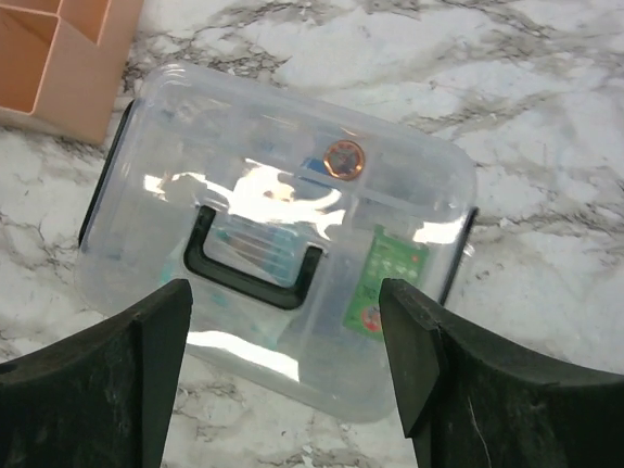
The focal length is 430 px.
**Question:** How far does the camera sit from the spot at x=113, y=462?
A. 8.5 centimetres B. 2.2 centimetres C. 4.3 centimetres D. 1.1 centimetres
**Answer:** A

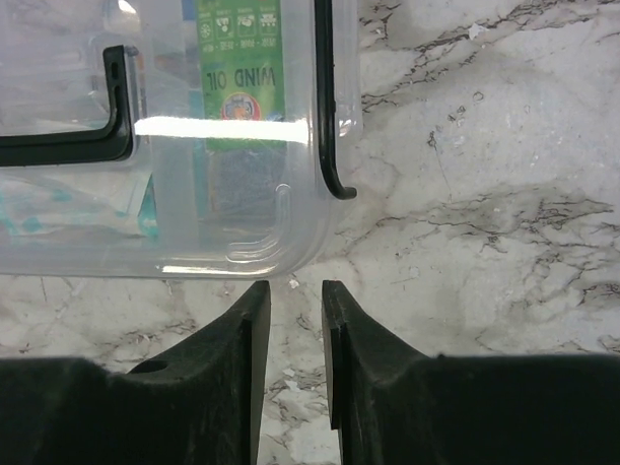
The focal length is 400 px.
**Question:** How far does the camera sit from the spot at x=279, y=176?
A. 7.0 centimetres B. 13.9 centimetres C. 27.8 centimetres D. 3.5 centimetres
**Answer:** B

